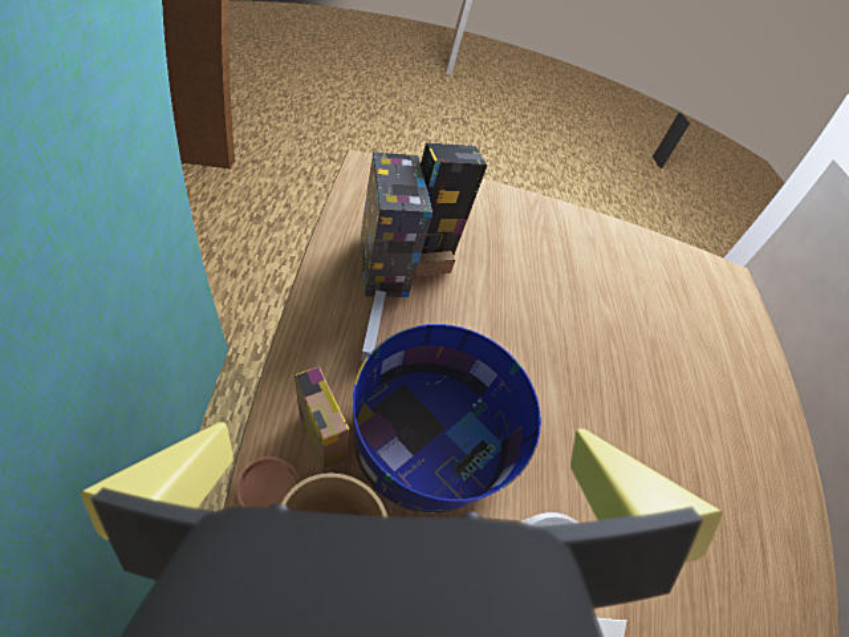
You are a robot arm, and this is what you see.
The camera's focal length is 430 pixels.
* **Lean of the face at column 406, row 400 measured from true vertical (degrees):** 90
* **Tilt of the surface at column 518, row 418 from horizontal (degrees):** 86
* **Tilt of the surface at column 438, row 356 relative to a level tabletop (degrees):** 86
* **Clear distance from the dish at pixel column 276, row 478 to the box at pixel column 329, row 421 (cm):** 2.4
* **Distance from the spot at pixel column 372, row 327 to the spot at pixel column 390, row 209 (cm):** 12.5
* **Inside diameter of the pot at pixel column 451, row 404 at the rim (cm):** 15.4
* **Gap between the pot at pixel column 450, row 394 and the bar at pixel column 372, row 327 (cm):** 2.4
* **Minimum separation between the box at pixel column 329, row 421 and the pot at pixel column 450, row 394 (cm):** 0.5
